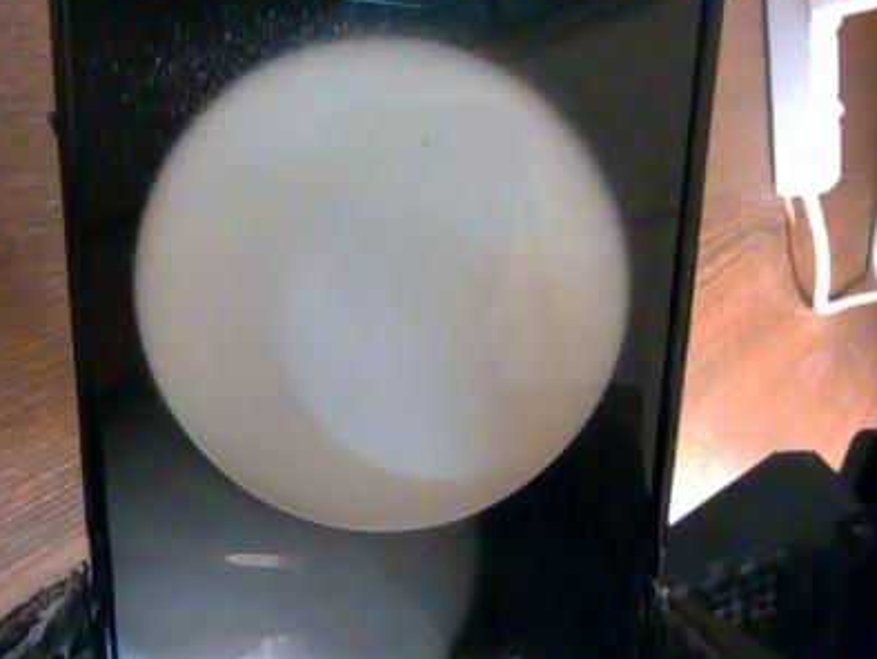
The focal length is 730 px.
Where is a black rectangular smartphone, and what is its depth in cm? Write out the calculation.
Location: (441, 640)
Edges: (76, 368), (680, 368)
Size in the image = 680 - 76 = 604 px
True size ≈ 7.2 cm
Distance = focal length * true size / size in the image = 730 * 7.2 / 604 = 8.7 cm
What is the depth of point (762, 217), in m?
0.453
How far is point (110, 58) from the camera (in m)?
0.074
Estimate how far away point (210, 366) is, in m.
0.083
